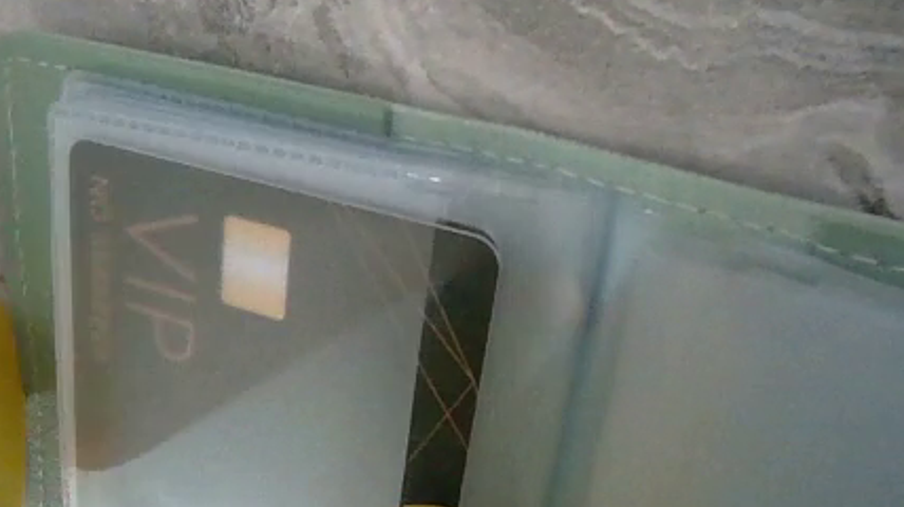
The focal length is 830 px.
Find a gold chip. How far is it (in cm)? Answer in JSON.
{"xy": [262, 267], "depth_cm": 10.4}
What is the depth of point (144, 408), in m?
0.120
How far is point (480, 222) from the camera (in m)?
0.089
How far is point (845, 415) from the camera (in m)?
0.076
